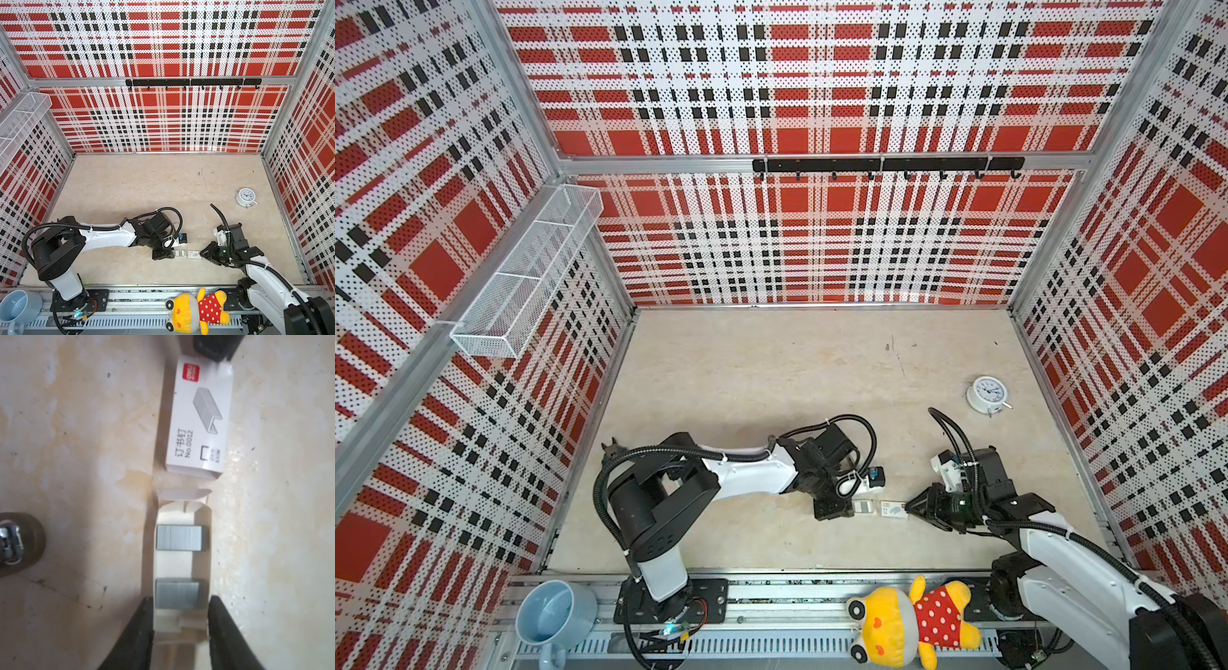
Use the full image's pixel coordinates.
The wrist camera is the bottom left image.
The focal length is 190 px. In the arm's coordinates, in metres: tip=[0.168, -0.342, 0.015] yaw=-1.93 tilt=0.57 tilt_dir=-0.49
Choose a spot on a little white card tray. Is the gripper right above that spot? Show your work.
Little white card tray: pixel (202, 567)
Where the gripper would land: (179, 609)
Gap right in the picture ≈ 0.012 m
Gap up in the picture ≈ 0.019 m
Picture right, in the arm's axes = (cos(yaw), sin(yaw)) = (cos(-1.93), sin(-1.93)) = (-0.352, -0.936)
Picture up, in the arm's axes = (-sin(yaw), cos(yaw)) = (0.936, -0.352)
Move = gap right * picture right + gap up * picture up = 0.012 * (-0.352, -0.936) + 0.019 * (0.936, -0.352) = (0.014, -0.018) m
Goal = tip + move = (0.168, -0.342) + (0.014, -0.018) = (0.182, -0.360) m
Distance to move = sqrt(0.014^2 + (-0.018)^2) = 0.023 m
Lined up (within 0.02 m)? 0.023 >= 0.02, so no
